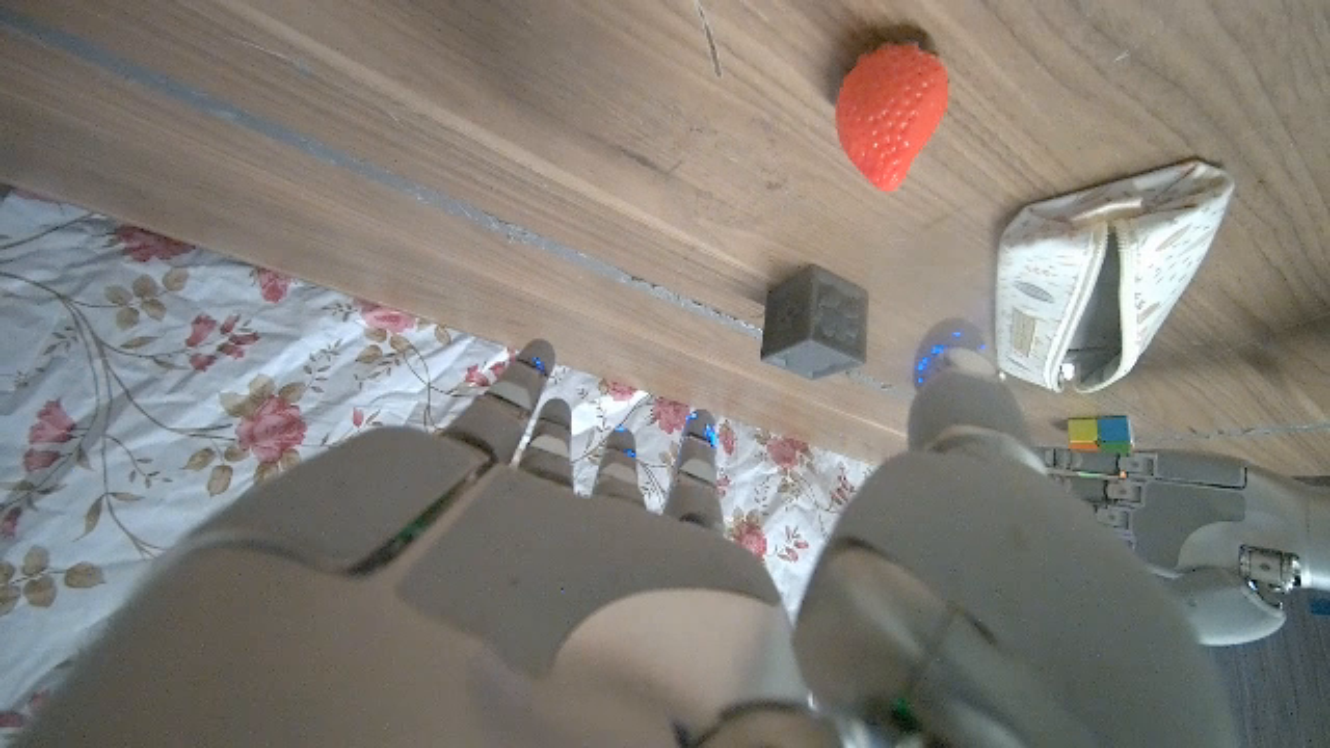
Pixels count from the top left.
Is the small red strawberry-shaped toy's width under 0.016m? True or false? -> False
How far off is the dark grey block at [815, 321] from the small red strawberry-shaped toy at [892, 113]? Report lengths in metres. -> 0.151m
